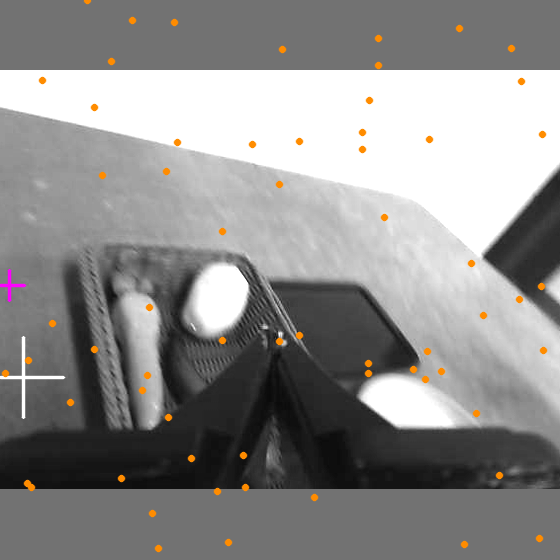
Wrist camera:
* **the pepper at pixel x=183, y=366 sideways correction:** 7.8 centimetres to the left.
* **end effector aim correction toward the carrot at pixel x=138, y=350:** 11.3 centimetres to the left, 13.8 centimetres down.
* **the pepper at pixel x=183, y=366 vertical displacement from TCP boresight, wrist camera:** 15.9 centimetres down.
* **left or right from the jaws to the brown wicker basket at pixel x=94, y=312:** Left.
